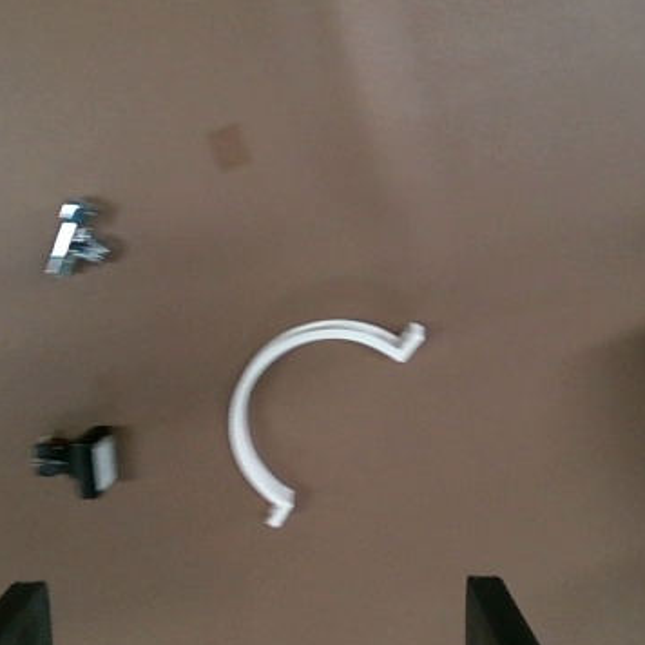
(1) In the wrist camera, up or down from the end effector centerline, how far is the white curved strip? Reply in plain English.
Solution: The white curved strip is 1.5 cm up.
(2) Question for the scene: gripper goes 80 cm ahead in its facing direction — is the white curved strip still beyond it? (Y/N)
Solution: N.
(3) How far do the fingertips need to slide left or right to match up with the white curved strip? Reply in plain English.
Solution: Approximately 7.7 cm to the right.
